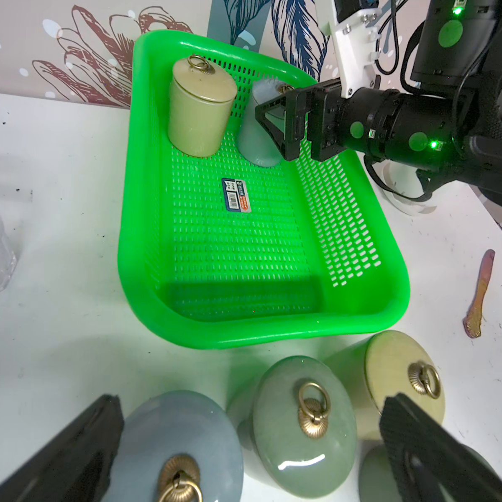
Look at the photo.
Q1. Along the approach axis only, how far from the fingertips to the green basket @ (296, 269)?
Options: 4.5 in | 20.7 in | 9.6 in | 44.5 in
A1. 9.6 in

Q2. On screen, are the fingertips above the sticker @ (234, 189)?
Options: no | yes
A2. no

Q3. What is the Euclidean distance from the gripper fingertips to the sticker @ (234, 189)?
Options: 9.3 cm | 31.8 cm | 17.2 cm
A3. 31.8 cm

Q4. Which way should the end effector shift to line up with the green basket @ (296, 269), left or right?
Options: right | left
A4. right

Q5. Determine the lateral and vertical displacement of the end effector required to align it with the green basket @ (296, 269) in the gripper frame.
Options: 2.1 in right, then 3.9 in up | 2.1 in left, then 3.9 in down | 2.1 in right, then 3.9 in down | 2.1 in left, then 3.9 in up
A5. 2.1 in right, then 3.9 in down

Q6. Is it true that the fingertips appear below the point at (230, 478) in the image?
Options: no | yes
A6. no

